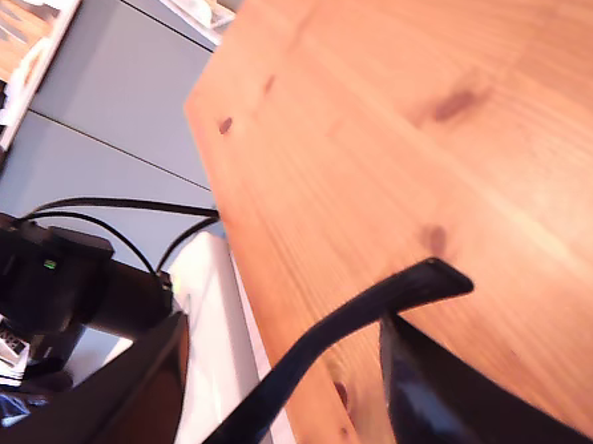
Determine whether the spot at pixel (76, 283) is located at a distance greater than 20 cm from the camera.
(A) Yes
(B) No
A
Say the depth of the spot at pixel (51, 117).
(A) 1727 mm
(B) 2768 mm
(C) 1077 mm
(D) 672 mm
B
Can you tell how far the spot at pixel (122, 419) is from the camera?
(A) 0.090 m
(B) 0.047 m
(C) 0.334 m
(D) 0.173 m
A
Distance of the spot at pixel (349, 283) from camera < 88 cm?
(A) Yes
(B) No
A
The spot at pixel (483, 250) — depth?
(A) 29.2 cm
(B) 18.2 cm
A
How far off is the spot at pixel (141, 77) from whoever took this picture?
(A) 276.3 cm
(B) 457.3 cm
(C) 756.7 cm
A
